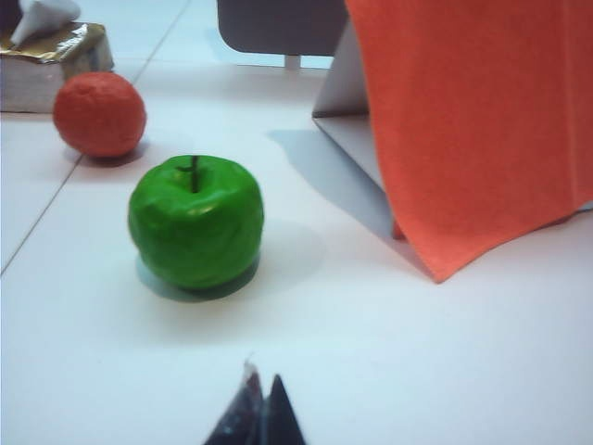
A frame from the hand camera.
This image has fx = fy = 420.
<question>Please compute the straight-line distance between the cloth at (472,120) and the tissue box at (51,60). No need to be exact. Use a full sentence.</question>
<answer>distance from the cloth at (472,120) to the tissue box at (51,60) is roughly 394 mm</answer>
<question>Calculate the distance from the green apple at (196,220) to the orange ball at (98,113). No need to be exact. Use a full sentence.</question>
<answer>Measured point to point, the green apple at (196,220) and the orange ball at (98,113) are 178 mm apart.</answer>
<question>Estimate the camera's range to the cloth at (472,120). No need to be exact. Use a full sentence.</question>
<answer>In this image, the depth of the cloth at (472,120) is roughly 289 mm.</answer>
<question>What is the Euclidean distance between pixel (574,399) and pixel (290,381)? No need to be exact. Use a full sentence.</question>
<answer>Measured point to point, pixel (574,399) and pixel (290,381) are 149 mm apart.</answer>
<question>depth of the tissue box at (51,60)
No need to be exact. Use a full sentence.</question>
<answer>The estimated depth of the tissue box at (51,60) from the camera is 414 mm.</answer>
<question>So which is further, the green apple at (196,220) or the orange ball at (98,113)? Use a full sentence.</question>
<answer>In terms of distance to the camera, between the green apple at (196,220) and the orange ball at (98,113) the larger belongs to the orange ball.</answer>
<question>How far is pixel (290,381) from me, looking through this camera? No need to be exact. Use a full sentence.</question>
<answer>In camera coordinates, pixel (290,381) has a depth of 221 mm.</answer>
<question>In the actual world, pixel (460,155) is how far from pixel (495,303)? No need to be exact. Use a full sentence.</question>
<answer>A straight line from pixel (460,155) to pixel (495,303) would be 102 mm long.</answer>
